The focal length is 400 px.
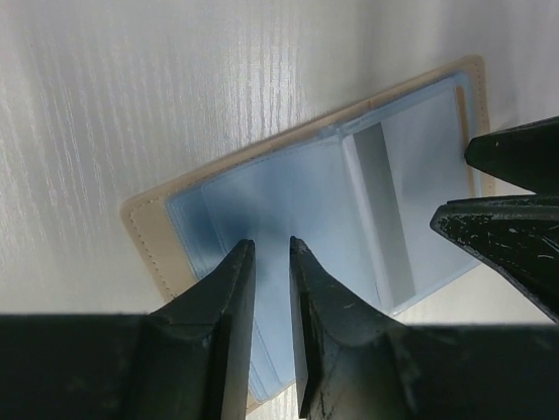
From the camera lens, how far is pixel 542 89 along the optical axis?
0.618 feet

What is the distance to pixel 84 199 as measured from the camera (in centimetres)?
12.7

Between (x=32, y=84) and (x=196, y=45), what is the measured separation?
0.050 meters

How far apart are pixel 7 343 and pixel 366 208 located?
0.152 metres

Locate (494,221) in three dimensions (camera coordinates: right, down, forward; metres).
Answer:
(0.071, 0.004, 0.131)

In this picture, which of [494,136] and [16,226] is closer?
[16,226]

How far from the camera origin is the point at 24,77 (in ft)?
0.360

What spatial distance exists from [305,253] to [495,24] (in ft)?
0.429

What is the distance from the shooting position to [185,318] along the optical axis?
0.077 m

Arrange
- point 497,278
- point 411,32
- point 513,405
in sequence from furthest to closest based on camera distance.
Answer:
1. point 497,278
2. point 411,32
3. point 513,405

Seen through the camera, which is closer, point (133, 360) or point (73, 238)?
point (133, 360)

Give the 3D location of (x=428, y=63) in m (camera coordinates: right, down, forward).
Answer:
(0.060, -0.060, 0.160)

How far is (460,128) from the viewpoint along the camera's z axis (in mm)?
177

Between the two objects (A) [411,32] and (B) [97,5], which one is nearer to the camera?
(B) [97,5]

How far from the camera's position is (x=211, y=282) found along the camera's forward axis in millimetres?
99

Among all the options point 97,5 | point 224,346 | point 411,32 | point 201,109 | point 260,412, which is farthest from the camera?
point 260,412

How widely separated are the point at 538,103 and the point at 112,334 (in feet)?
0.717

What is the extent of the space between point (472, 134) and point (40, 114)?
173mm

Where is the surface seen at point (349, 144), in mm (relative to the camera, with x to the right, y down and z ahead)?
(28, -26, 158)

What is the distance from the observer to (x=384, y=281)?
0.621 ft

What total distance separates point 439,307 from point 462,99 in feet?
0.349

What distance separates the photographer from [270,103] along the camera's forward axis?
140 millimetres

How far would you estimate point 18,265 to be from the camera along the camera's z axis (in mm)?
126
